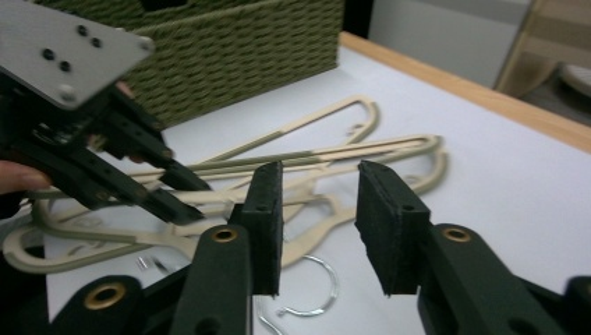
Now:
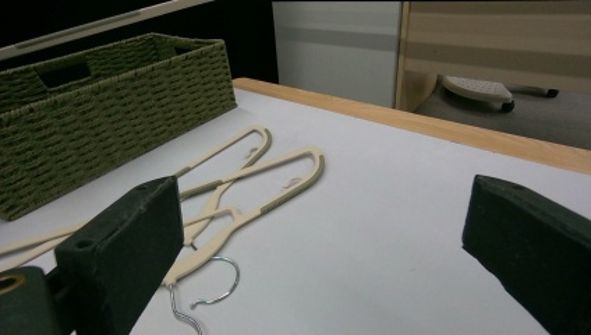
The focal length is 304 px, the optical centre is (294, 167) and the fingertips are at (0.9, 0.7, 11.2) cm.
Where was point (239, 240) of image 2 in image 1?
[337, 242]
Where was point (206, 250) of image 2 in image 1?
[300, 245]
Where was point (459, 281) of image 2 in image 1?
out of view
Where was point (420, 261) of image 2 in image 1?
out of view
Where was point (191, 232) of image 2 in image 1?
[283, 216]
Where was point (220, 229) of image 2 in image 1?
[317, 221]
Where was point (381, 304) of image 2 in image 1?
out of view
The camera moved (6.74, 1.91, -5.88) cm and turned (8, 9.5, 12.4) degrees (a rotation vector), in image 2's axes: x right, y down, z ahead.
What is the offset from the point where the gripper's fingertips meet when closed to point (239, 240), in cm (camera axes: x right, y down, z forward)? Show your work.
Same point in image 1: (337, 242)
Lens distortion: small
With the camera's turn undone = (337, 242) rotated by (-8, -9.5, -12.4) degrees = (308, 281)
Disparity in x = 308 − 239 = 69 px
Pixels from centre = 308 − 294 = 14 px
Depth = (focal length × move right − pixels from centre × move ahead) ÷ disparity = (304 × 6.74 − 14 × (-5.88)) ÷ 69 = (2048.96 − (-82.32)) ÷ 69 = 2131.28 ÷ 69 = 30.9 cm
Right of the camera = (x − centre x) × depth ÷ focal length = (239 − 294) × 30.9 ÷ 304 = -5.6 cm
Down from the camera = (y − centre y) × depth ÷ focal length = (240 − 167) × 30.9 ÷ 304 = 7.4 cm
From the fingertips = (right, down, depth) − fingertips = (-5.6, 7.4, 30.9) − (0.9, 0.7, 11.2) = (-6.5, 6.7, 19.7) cm
Between the fingers? no
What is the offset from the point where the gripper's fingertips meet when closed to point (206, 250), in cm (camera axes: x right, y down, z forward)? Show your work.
Same point in image 1: (300, 245)
Lens distortion: small
With the camera's turn undone = (300, 245) rotated by (-8, -9.5, -12.4) degrees = (271, 295)
Disparity in x = 271 − 206 = 65 px
Pixels from centre = 271 − 294 = -23 px
Depth = (focal length × move right − pixels from centre × move ahead) ÷ disparity = (304 × 6.74 − (-23) × (-5.88)) ÷ 65 = (2048.96 − 135.24) ÷ 65 = 1913.72 ÷ 65 = 29.4 cm
Right of the camera = (x − centre x) × depth ÷ focal length = (206 − 294) × 29.4 ÷ 304 = -8.5 cm
Down from the camera = (y − centre y) × depth ÷ focal length = (250 − 167) × 29.4 ÷ 304 = 8.0 cm
From the fingertips = (right, down, depth) − fingertips = (-8.5, 8.0, 29.4) − (0.9, 0.7, 11.2) = (-9.4, 7.3, 18.2) cm
Between the fingers? no
